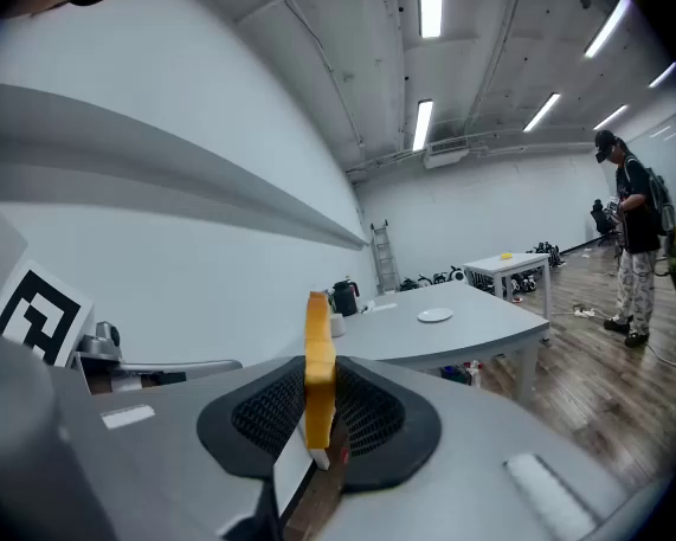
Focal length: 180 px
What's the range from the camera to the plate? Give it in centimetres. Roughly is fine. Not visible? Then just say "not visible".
~71 centimeters.

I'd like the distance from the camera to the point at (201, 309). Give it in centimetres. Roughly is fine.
~43 centimeters.

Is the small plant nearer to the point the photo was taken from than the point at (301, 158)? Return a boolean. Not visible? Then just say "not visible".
not visible

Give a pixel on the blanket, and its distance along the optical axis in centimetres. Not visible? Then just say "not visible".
not visible

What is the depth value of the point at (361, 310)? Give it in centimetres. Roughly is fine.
~106 centimeters.

